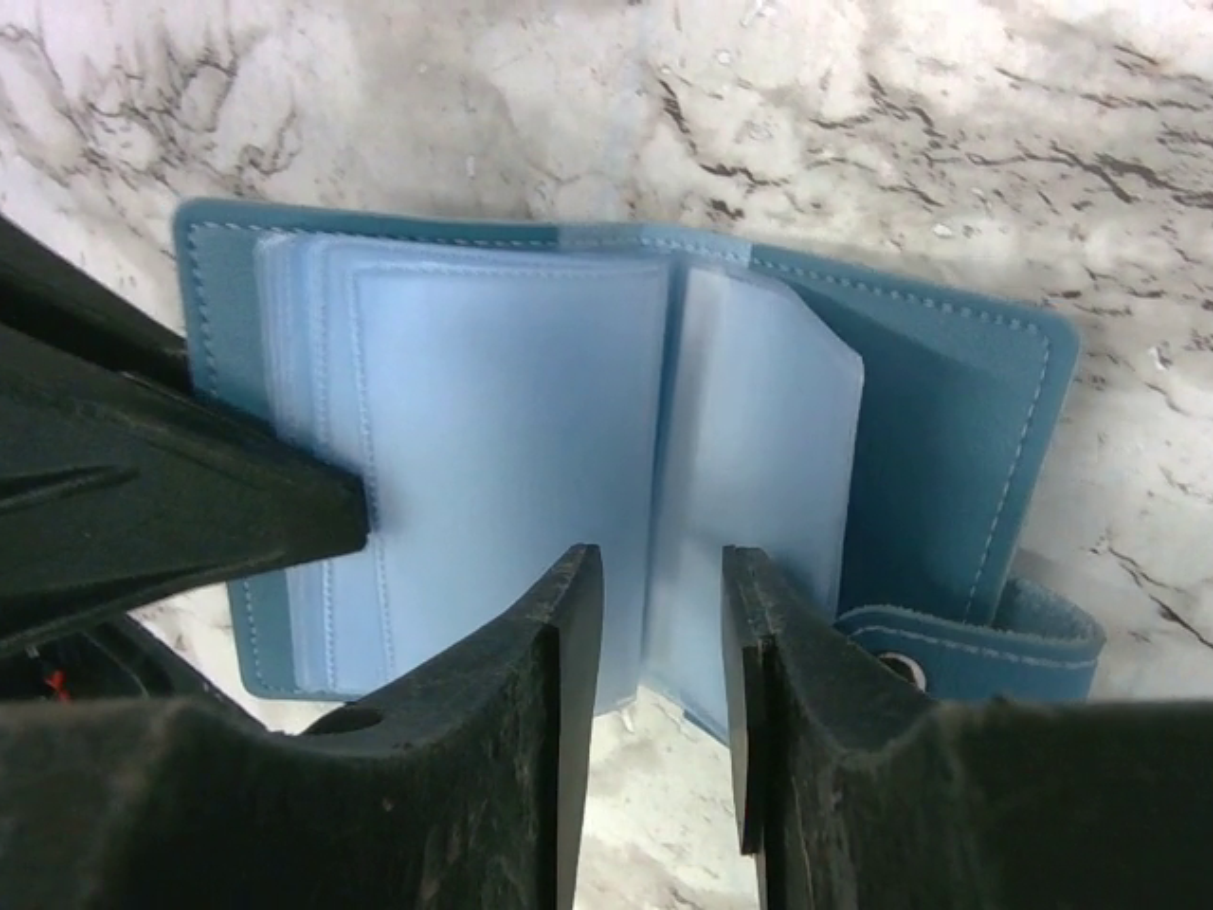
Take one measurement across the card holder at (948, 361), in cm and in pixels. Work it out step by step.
Physical span ~ 9.9 cm
Opposite edges: (624, 698), (651, 225)
Span in the image = sqrt((651 - 624)**2 + (698 - 225)**2) = 474 px
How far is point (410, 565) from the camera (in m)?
0.151
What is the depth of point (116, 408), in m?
0.119
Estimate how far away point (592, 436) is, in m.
0.148
